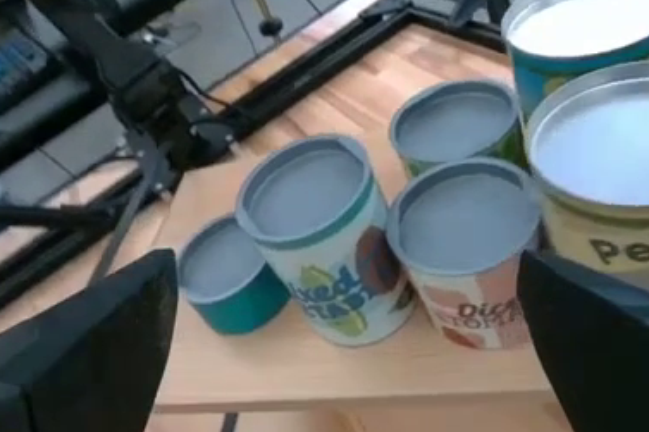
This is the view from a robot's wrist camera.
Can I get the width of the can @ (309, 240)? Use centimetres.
5.4 cm
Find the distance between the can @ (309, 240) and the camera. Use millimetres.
230 mm
